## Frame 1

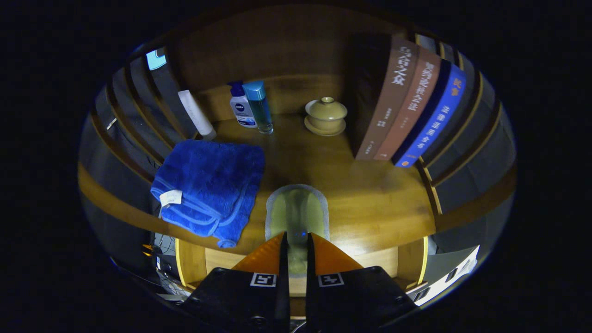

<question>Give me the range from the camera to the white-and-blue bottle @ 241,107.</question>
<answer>About 0.266 m</answer>
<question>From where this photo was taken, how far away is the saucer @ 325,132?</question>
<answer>About 0.292 m</answer>
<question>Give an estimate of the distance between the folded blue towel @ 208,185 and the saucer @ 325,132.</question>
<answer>About 0.237 m</answer>
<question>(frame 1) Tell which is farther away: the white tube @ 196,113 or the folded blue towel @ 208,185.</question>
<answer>The white tube</answer>
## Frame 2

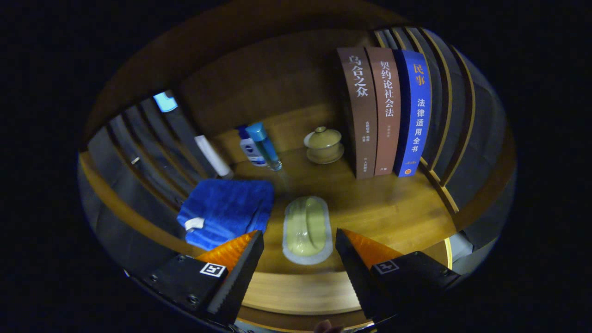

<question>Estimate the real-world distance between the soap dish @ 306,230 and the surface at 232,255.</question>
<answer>About 0.112 m</answer>
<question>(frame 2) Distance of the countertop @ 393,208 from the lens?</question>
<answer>About 0.213 m</answer>
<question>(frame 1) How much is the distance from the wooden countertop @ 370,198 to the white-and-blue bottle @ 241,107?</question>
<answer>About 0.312 m</answer>
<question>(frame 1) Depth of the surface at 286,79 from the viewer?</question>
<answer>About 0.256 m</answer>
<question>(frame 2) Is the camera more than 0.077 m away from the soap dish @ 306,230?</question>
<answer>Yes</answer>
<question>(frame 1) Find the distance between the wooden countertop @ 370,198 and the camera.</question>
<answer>About 0.231 m</answer>
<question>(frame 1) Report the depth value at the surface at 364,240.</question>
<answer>About 0.195 m</answer>
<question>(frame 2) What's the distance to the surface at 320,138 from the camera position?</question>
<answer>About 0.304 m</answer>
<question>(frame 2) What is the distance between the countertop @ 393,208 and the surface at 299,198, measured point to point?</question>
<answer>About 0.176 m</answer>
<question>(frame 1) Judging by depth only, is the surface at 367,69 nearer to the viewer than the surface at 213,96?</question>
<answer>Yes</answer>
